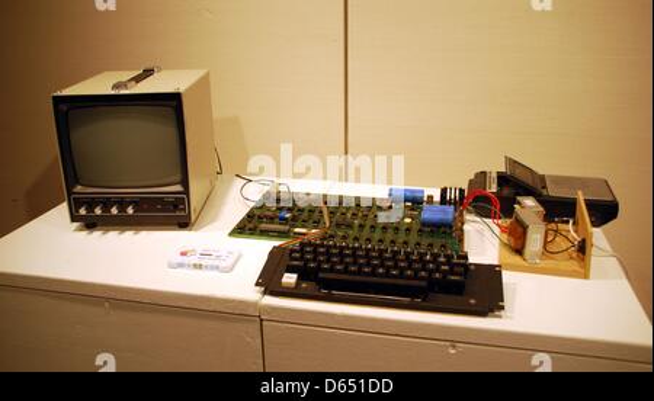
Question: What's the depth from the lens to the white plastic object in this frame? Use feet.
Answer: about 4.6 feet

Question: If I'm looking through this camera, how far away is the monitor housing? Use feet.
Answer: about 4.9 feet

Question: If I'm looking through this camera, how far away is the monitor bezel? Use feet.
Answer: about 4.8 feet

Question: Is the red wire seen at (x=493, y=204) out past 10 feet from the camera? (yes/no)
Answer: no

